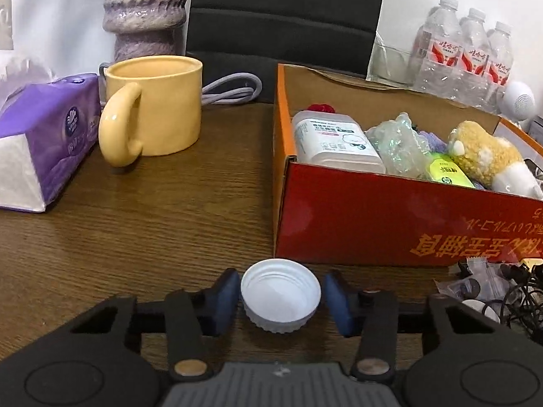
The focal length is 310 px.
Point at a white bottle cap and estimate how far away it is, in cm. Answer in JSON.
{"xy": [281, 303], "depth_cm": 14.1}
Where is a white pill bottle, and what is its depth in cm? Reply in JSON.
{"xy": [332, 141], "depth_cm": 23.9}
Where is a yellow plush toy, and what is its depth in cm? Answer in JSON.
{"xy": [489, 155], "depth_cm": 27.1}
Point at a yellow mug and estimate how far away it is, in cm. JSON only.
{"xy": [155, 105], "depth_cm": 23.9}
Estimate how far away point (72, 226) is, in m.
0.18
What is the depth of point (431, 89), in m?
0.47
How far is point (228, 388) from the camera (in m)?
0.05
